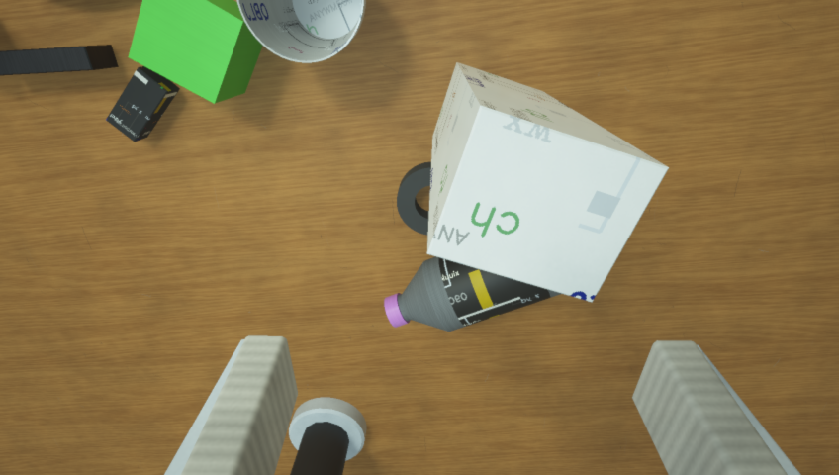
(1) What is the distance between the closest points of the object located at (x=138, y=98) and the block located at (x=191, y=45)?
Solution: 2 centimetres
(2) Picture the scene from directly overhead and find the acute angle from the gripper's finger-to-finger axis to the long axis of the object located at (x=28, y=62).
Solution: 4°
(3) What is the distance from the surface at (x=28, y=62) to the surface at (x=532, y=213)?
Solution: 41 centimetres
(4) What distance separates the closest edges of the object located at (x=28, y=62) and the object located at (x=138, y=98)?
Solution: 2 centimetres
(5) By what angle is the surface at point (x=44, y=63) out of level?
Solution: 0°
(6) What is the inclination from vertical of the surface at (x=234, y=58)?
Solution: 1°
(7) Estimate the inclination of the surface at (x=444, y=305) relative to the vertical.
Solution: 76°
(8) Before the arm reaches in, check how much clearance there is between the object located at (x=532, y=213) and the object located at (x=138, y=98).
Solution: 22 centimetres
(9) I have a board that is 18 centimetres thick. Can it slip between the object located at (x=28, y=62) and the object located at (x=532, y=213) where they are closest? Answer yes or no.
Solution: yes
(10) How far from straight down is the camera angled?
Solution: 25°
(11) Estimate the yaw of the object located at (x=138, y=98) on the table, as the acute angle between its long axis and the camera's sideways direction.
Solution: 47°
